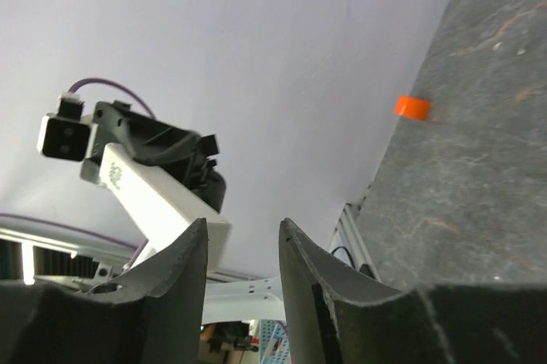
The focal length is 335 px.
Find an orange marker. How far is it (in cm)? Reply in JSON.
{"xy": [413, 107], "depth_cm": 54.8}
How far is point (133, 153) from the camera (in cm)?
24.9
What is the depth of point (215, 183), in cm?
44.7
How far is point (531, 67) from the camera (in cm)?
35.9
